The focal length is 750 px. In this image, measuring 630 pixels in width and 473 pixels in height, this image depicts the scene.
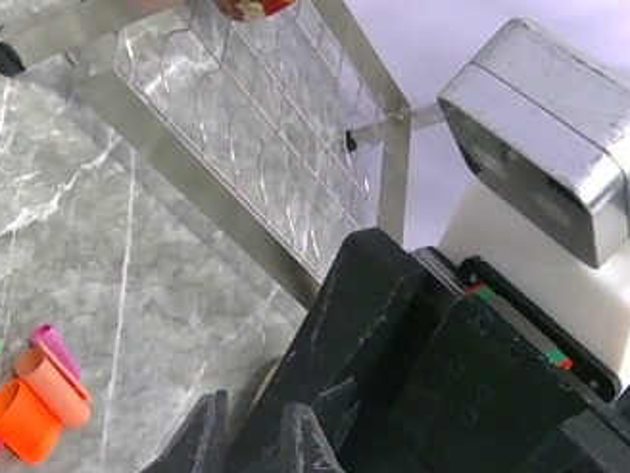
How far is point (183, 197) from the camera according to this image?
1.659 feet

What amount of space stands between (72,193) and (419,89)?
51.4 cm

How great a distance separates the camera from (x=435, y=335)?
188mm

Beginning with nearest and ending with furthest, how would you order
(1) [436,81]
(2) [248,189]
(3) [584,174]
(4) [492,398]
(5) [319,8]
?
(3) [584,174], (4) [492,398], (2) [248,189], (5) [319,8], (1) [436,81]

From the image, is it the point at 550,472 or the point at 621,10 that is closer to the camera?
the point at 550,472

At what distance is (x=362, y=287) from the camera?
0.183m

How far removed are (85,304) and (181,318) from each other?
0.085m

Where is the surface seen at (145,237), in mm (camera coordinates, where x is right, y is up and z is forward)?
(-103, -1, 457)

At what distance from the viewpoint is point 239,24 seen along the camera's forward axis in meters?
0.643

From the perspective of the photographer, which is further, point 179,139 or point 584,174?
point 179,139

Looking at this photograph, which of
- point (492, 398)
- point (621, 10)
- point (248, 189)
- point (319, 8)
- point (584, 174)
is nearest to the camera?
point (584, 174)

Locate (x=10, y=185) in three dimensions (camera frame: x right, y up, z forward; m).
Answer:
(-0.149, 0.025, 0.369)

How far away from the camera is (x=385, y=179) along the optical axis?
75.8 centimetres

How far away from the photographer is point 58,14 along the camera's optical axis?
361 millimetres

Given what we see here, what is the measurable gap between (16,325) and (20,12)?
0.559ft

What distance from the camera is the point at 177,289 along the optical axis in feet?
1.559

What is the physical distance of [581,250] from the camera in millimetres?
162

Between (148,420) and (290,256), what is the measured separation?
0.163 m

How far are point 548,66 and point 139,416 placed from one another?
32.4 centimetres

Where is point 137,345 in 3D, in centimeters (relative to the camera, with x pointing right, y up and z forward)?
(-10.2, -6.3, 42.6)

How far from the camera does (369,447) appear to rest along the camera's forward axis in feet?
0.678

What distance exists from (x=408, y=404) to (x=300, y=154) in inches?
20.24

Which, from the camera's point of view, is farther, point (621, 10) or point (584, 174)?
point (621, 10)
